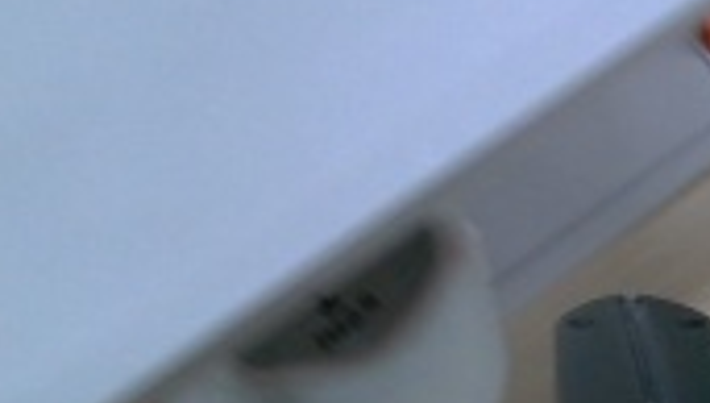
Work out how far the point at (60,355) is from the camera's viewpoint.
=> Around 144 mm.
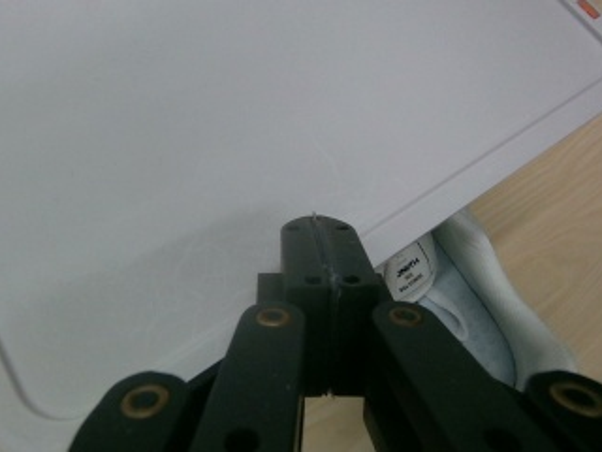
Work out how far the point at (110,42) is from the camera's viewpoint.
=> Around 138 mm.
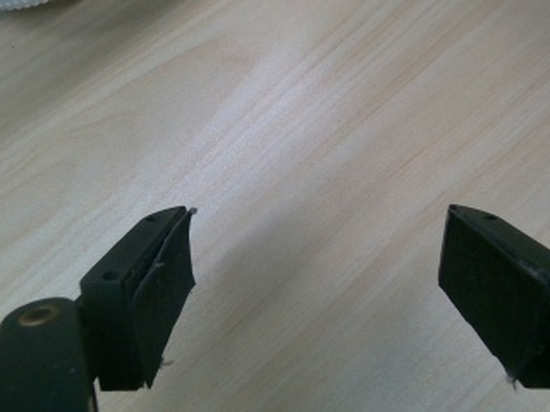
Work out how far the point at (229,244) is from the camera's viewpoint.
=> Around 145 mm.
